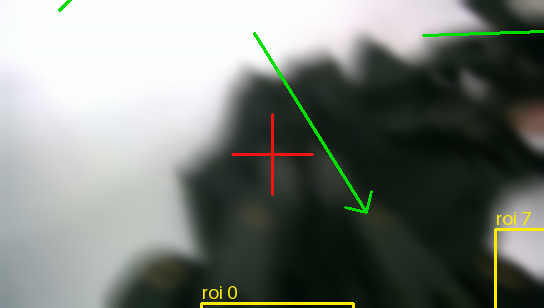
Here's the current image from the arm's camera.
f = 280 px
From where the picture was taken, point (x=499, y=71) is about 19.5 centimetres away.
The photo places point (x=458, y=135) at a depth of 20.7 centimetres.
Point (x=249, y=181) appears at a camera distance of 16.9 centimetres.
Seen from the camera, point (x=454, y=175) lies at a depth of 19.6 centimetres.
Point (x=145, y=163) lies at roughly 18.5 centimetres from the camera.
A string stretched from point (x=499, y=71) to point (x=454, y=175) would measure 8.0 centimetres.
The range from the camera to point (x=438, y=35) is 38.2 centimetres.
